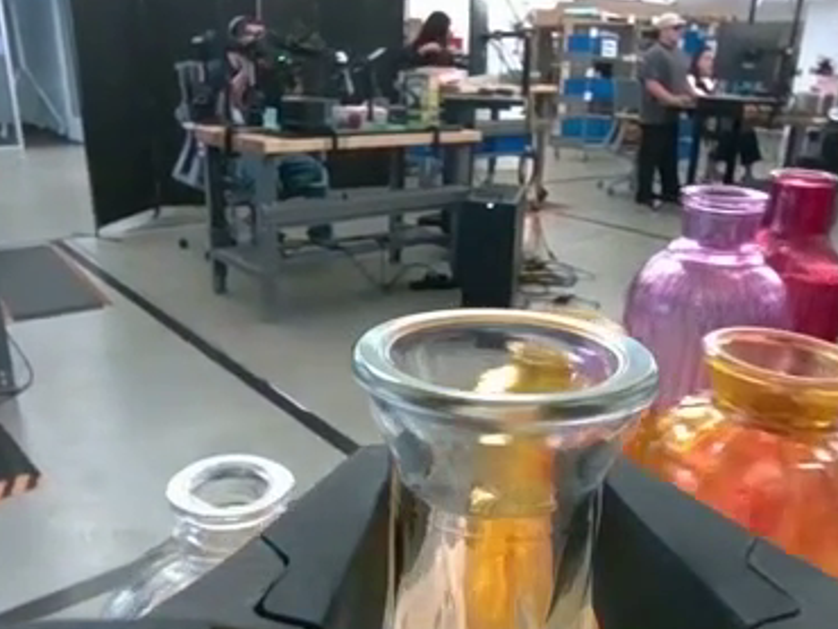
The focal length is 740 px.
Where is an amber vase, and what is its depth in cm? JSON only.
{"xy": [753, 446], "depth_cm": 15.5}
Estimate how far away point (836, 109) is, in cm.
470.0
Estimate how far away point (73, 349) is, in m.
2.996
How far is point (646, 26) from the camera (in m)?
5.463
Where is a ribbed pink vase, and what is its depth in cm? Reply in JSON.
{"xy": [707, 288], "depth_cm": 26.1}
